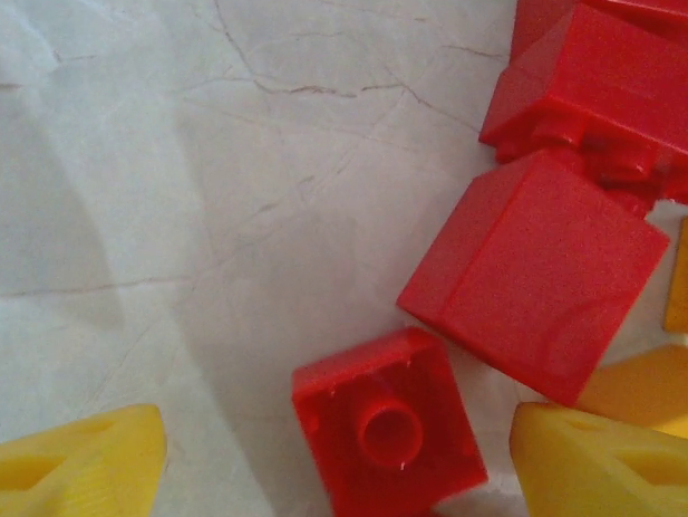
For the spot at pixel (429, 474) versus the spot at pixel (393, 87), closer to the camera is the spot at pixel (429, 474).
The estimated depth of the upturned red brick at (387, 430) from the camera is 0.089m.
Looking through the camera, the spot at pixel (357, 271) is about 0.109m away.
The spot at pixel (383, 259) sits 0.110m from the camera.
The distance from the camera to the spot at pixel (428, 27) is 0.111m.
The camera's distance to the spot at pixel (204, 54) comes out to 0.105m.
